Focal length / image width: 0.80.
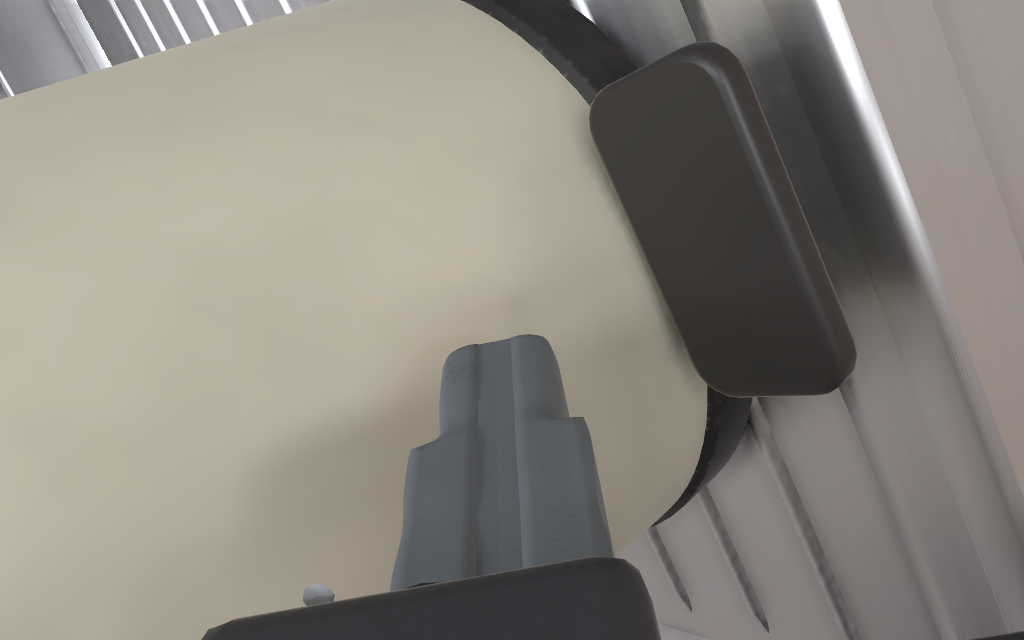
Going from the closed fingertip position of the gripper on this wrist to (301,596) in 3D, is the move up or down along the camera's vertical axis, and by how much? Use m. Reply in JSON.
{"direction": "down", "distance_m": 0.044}

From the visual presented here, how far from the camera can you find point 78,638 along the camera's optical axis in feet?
0.50

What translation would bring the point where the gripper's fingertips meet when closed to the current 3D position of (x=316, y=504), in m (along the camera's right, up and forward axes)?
(-0.042, -0.025, 0.021)

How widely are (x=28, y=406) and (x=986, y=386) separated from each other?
0.759ft

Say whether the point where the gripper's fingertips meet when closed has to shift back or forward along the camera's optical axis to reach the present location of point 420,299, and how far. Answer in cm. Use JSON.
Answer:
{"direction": "forward", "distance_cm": 4.2}

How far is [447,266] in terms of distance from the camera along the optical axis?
20.6cm

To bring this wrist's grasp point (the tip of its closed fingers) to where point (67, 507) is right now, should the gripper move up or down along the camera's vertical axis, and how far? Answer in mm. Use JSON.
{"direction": "down", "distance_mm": 20}

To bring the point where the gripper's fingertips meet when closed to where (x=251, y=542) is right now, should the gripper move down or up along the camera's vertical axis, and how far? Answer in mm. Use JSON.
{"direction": "down", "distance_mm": 31}

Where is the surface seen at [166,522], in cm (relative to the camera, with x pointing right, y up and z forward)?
(-6.8, -4.0, 16.2)

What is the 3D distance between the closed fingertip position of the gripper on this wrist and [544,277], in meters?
0.07

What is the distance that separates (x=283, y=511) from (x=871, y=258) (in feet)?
0.55

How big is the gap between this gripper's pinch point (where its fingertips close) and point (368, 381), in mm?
45

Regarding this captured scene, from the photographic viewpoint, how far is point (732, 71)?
0.619 feet

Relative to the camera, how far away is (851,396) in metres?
0.26

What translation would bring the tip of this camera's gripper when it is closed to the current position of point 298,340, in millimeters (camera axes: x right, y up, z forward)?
(-47, 11, 25)

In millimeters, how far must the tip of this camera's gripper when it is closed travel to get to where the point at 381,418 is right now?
44

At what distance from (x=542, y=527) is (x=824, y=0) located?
0.16 meters

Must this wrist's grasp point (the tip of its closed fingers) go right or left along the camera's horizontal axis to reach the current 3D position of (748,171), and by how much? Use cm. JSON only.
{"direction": "right", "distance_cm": 5.6}

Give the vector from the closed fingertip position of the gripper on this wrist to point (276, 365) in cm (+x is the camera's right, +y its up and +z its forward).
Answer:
(-5.1, 0.6, 2.2)

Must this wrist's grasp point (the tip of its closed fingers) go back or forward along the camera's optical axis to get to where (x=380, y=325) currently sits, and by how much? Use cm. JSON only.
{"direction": "forward", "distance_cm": 3.5}
